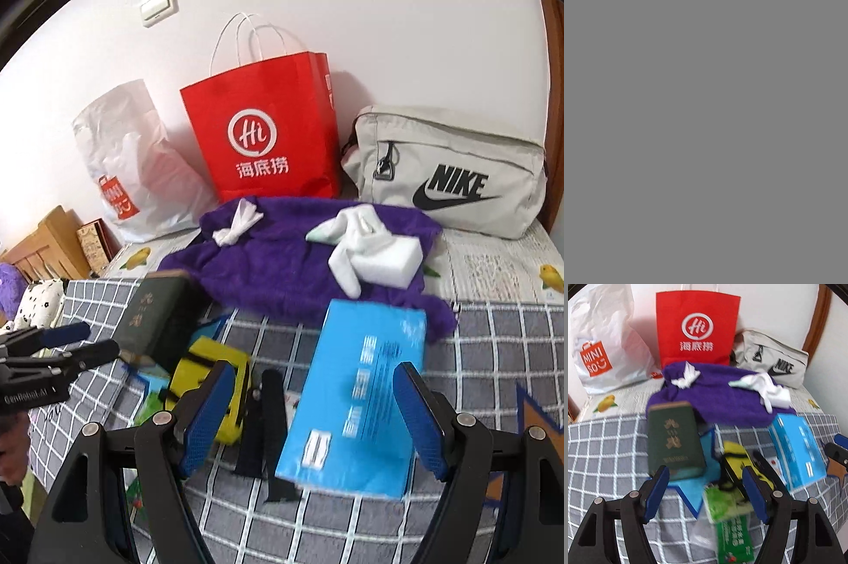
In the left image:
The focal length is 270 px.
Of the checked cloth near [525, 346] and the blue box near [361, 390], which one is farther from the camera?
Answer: The checked cloth is the more distant one.
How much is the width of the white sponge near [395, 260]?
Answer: Looks like 4.8 cm.
